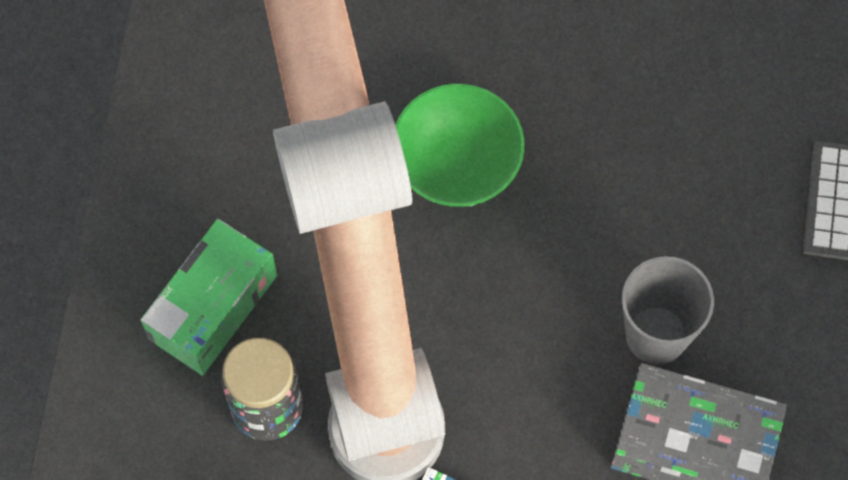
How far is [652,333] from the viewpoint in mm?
2198

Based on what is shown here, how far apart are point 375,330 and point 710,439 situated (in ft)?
1.287

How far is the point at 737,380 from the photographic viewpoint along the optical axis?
2.184 meters

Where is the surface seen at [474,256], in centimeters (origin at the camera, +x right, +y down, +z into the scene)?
(5.3, 1.7, 223.2)

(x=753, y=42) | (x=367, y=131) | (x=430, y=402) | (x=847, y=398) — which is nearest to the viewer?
(x=367, y=131)

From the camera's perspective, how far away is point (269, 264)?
217.4 cm

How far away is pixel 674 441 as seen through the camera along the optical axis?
2101 millimetres

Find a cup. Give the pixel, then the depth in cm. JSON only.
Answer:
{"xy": [665, 308], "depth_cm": 220.5}

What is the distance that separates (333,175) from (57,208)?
1.598 meters

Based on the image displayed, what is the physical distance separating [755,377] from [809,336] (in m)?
0.073

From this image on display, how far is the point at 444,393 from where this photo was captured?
2180 millimetres

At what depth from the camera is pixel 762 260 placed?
87.78 inches

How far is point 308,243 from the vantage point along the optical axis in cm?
223.7

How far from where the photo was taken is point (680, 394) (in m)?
2.117

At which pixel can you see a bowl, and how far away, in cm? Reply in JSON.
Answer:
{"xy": [460, 144], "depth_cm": 227.2}

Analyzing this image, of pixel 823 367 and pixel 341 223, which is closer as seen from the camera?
pixel 341 223

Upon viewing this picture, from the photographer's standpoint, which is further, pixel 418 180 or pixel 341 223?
pixel 418 180

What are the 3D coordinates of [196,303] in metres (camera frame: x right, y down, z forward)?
(-0.228, 0.064, 2.142)

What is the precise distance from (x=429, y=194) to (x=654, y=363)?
0.291 metres
